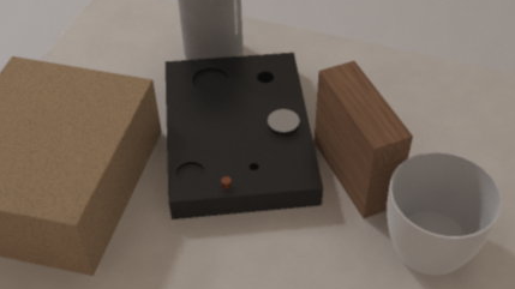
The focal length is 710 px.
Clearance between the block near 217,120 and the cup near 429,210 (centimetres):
6.3 centimetres
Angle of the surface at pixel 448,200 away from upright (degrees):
15 degrees
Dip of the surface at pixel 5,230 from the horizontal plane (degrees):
90 degrees
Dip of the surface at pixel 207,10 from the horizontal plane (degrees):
90 degrees
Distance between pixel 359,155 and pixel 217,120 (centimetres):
15.7 centimetres
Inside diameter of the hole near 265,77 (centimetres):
1.8 centimetres
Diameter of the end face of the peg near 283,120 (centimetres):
3.0 centimetres
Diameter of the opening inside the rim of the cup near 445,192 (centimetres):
8.6 centimetres
